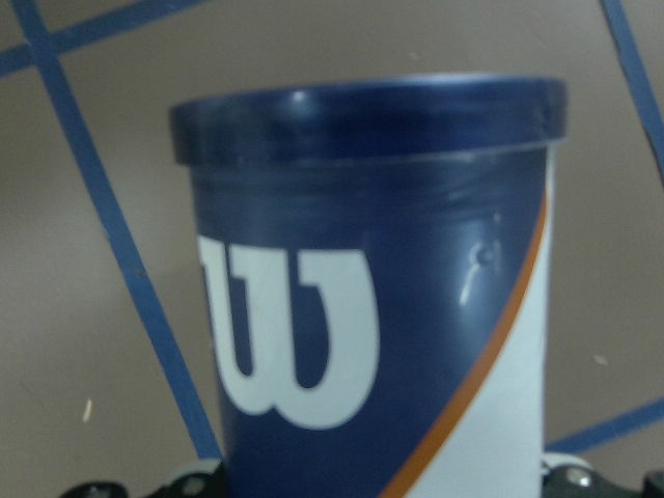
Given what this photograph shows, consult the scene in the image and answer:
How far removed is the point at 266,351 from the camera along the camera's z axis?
8.6cm

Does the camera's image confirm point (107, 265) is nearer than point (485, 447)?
No

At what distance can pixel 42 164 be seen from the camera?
0.214 metres

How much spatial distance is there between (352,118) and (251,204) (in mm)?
22

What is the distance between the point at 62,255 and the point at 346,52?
15.7cm

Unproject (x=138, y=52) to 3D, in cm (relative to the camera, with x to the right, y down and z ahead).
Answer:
(-8.6, -8.8, 21.3)

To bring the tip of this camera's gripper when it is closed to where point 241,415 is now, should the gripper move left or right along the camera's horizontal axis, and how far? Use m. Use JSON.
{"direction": "left", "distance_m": 0.031}

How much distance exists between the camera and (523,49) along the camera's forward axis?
0.723 ft

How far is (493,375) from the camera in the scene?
0.095 meters

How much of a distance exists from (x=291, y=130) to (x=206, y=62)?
0.523ft

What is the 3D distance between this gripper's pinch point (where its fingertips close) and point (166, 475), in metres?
0.118

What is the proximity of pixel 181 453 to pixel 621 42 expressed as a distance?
279 millimetres

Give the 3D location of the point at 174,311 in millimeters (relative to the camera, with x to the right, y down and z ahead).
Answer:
(-72, 28, 219)

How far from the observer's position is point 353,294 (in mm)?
78

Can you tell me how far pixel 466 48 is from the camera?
0.719 feet

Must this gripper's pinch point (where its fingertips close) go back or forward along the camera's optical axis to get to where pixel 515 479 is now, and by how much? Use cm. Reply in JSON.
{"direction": "back", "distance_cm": 5.9}

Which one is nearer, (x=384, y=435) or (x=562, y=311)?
(x=384, y=435)

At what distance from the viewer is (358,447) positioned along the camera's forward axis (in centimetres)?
8.3

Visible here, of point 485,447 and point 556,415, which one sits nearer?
point 485,447

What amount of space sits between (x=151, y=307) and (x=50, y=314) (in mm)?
46

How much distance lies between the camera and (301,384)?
0.084 metres

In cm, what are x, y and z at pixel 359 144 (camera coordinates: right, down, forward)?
(0.4, -1.6, 7.5)

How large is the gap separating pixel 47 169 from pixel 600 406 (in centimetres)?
27.9

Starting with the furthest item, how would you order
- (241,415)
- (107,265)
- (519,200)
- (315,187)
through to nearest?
1. (107,265)
2. (519,200)
3. (241,415)
4. (315,187)

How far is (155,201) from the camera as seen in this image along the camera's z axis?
0.710 feet

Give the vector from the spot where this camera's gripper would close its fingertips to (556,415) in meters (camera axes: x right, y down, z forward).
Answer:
(0.094, 0.021, 0.069)

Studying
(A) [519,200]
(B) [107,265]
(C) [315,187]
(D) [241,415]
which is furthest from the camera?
(B) [107,265]
